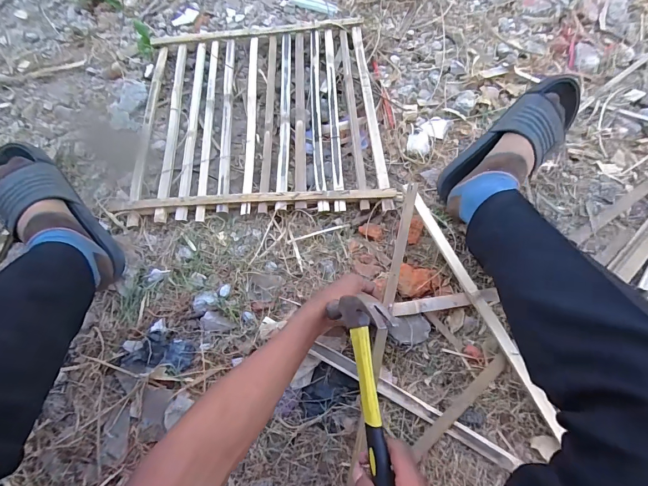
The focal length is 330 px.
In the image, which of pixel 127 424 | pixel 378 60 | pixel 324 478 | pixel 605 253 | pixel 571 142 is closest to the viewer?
pixel 324 478

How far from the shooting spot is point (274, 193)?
0.607 meters

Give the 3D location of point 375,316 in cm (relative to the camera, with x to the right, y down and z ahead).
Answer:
(5.0, 7.0, 31.9)

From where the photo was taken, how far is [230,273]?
0.562 m

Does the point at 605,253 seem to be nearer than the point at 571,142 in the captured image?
Yes

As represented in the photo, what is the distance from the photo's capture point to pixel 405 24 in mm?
827

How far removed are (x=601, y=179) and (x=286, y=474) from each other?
74.0 centimetres

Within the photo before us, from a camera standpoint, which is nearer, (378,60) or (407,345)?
(407,345)

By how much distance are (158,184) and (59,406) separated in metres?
0.392

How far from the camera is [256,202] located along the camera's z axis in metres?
0.609

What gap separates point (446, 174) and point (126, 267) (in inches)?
22.48

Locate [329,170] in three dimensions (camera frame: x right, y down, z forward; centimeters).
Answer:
(1.0, -14.3, 65.4)

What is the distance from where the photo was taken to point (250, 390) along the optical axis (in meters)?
0.319

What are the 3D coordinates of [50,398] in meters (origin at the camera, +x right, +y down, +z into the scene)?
(-0.418, 0.237, 0.510)

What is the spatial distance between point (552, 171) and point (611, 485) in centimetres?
57.5

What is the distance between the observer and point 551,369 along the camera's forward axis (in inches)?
12.04

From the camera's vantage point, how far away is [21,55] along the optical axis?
83.0 cm

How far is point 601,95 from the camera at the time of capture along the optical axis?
0.704m

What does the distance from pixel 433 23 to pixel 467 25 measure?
0.087 meters

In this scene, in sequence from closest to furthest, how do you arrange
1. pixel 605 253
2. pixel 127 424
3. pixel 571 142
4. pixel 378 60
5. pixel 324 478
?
pixel 324 478 → pixel 127 424 → pixel 605 253 → pixel 571 142 → pixel 378 60

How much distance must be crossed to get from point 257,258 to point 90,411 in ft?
1.095

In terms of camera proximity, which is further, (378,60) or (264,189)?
(378,60)

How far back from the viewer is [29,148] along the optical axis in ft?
1.702
